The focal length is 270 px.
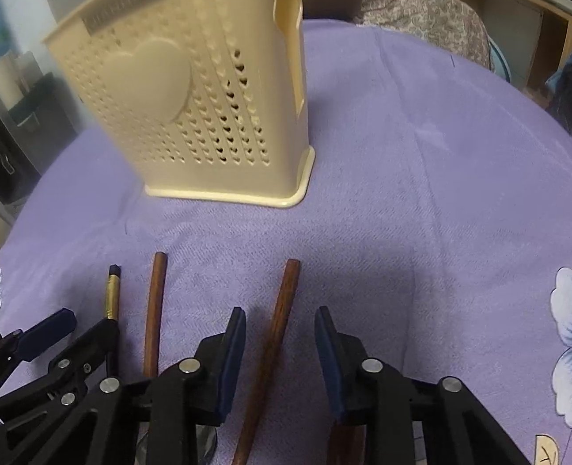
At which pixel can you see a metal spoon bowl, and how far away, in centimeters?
(205, 442), 9.6 centimeters

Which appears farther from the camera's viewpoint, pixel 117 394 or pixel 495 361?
pixel 495 361

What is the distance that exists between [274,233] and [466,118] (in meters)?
0.219

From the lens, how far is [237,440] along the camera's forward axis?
100mm

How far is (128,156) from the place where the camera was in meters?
0.166

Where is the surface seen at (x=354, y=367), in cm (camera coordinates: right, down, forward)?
(2.3, 4.4, 7.9)

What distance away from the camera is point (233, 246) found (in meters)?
0.161

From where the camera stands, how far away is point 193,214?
180mm

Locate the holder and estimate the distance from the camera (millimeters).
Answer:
(192, 93), 111 millimeters

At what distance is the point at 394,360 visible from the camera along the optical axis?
0.371ft

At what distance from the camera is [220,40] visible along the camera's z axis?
0.085m

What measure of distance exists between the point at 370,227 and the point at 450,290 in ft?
0.197

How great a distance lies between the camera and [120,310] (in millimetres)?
145

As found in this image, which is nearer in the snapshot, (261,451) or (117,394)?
(117,394)

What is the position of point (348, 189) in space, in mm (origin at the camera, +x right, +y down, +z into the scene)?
(41, -28, 174)

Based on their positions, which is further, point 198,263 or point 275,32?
point 198,263

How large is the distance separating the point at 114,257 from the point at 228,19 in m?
0.169

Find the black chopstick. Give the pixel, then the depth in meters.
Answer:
(113,296), 0.147 meters

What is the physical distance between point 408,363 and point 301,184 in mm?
124

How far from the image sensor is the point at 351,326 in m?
0.126
